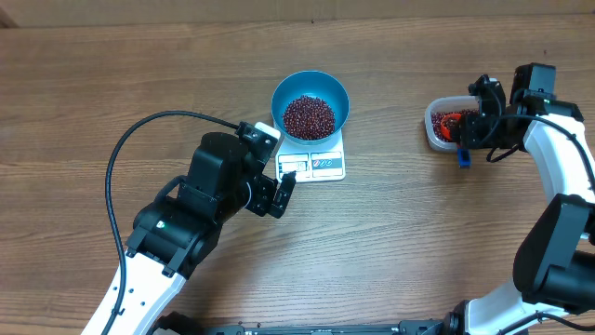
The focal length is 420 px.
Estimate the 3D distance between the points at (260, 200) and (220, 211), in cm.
9.8
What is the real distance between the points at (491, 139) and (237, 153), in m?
0.486
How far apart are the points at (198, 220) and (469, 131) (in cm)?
53.6
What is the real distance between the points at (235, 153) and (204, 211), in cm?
8.0
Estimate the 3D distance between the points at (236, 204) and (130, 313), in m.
0.190
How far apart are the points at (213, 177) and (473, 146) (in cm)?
51.6
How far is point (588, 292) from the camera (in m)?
0.459
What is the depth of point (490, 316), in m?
0.607
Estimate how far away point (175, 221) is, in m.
0.469
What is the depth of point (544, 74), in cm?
66.9
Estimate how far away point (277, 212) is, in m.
0.639
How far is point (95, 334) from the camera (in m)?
0.417
